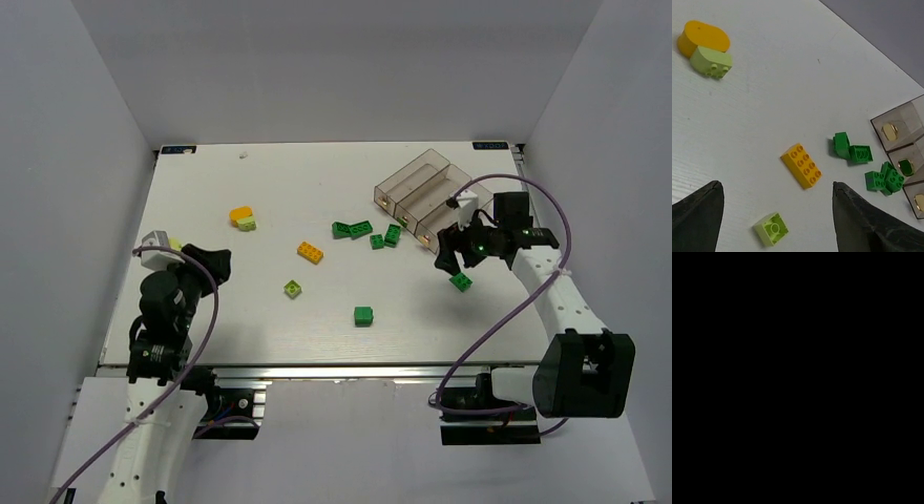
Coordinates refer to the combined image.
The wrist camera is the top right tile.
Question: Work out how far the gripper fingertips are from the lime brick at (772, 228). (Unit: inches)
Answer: 10

